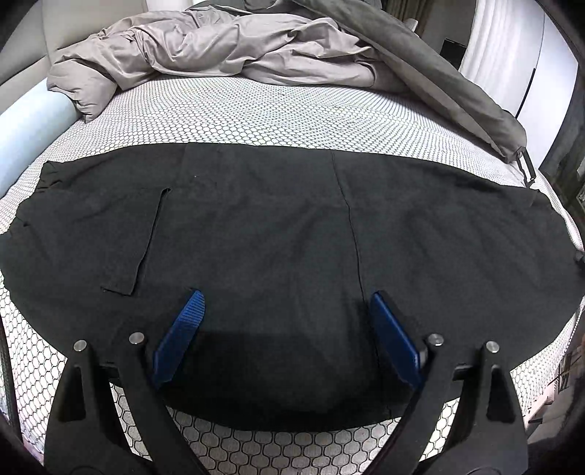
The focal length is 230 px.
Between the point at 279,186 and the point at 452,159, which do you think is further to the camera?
the point at 452,159

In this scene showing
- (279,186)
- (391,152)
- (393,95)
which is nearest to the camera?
(279,186)

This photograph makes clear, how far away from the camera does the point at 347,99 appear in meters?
0.432

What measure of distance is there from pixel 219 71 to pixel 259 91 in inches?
6.93

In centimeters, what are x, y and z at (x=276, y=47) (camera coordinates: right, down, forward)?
(-2.7, -45.9, 41.6)

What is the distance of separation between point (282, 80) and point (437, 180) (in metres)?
0.407

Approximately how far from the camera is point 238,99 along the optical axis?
14.86 inches

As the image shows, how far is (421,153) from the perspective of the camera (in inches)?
12.87

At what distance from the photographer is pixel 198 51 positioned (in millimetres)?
412

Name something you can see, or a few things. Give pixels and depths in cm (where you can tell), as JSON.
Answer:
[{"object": "black fabric pants", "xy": [293, 238]}, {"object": "crumpled grey duvet", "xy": [227, 48], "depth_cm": 41.2}, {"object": "white hexagon-patterned mattress cover", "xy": [274, 113], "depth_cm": 34.4}]

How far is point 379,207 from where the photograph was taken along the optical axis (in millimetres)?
219

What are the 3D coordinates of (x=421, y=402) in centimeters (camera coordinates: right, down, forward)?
(3.9, 4.9, 4.3)

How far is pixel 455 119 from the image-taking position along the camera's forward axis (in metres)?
0.454

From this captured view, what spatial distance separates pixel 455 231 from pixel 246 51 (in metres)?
0.572

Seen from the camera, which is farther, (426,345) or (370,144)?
(370,144)

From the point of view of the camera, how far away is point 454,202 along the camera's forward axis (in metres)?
0.240

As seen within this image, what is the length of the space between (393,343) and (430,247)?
0.476 feet

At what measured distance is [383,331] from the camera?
9.8 cm
